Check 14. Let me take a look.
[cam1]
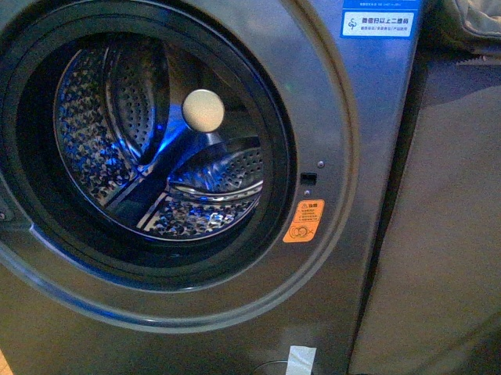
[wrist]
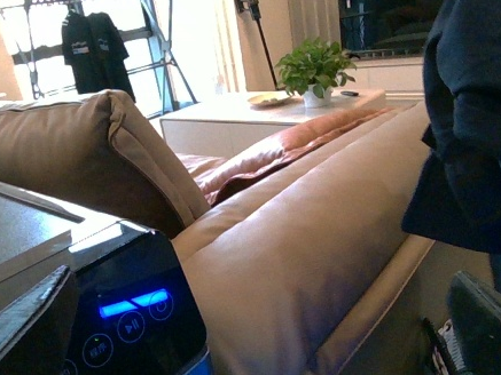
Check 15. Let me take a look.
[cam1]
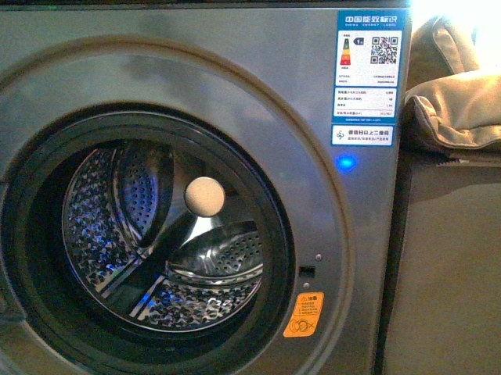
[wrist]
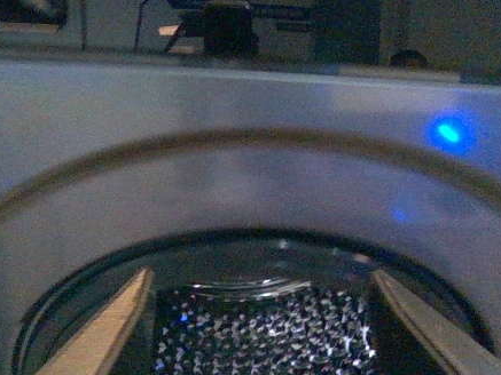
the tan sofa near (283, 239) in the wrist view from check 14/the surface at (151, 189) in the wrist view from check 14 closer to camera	The tan sofa near (283, 239) in the wrist view from check 14
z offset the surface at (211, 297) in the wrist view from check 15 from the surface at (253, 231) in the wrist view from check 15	324 millimeters
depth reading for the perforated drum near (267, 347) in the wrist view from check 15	602 millimeters
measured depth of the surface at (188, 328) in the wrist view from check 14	298 millimeters
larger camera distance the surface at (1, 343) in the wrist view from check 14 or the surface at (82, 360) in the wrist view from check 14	The surface at (82, 360) in the wrist view from check 14
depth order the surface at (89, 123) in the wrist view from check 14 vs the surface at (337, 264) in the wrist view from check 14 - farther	The surface at (89, 123) in the wrist view from check 14
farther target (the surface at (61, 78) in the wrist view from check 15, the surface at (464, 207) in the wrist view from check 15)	The surface at (464, 207) in the wrist view from check 15
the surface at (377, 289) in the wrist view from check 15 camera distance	91 millimeters
